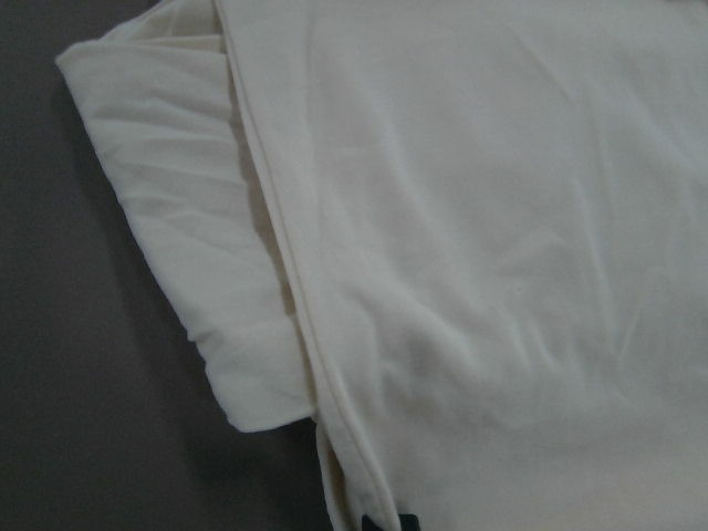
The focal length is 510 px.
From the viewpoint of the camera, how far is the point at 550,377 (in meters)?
0.166

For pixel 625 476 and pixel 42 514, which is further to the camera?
pixel 625 476

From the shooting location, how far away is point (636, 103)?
0.193m

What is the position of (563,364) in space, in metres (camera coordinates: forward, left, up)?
(0.169, -0.069, -0.031)

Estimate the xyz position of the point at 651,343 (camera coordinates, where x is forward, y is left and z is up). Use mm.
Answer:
(178, -103, -26)

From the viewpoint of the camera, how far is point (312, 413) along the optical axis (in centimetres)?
14.6

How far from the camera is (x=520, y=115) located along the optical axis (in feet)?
0.607

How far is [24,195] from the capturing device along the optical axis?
0.158 metres

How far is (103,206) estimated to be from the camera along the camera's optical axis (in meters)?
0.161

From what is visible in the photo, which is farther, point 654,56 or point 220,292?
point 654,56

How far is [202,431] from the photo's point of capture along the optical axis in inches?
6.05

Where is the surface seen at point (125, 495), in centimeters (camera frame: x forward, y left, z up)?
(14.8, 6.6, -6.5)

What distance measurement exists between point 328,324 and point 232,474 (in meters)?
0.053

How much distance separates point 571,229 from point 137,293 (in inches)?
5.71

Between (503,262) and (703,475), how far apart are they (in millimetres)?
99

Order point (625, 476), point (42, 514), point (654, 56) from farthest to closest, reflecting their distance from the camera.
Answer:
point (654, 56)
point (625, 476)
point (42, 514)

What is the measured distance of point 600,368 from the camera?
17.2 cm

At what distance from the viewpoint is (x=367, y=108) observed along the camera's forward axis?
17.6 cm

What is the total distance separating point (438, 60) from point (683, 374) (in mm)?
140

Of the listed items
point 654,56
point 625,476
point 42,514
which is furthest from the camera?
point 654,56

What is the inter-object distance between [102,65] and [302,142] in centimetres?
6.7

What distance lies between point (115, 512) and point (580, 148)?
0.630 ft

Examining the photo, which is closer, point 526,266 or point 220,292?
point 220,292
